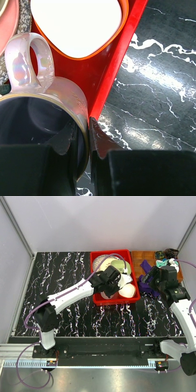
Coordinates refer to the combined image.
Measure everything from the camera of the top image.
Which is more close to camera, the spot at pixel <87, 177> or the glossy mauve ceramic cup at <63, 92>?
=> The glossy mauve ceramic cup at <63, 92> is in front.
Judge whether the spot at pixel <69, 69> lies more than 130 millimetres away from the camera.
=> yes
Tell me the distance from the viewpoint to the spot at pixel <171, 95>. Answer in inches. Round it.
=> Roughly 11 inches.
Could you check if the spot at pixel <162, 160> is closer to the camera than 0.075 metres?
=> yes
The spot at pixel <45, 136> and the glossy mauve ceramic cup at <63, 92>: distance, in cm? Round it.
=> Close to 7 centimetres.
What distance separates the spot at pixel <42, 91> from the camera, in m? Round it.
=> Somewhere near 0.11 metres.
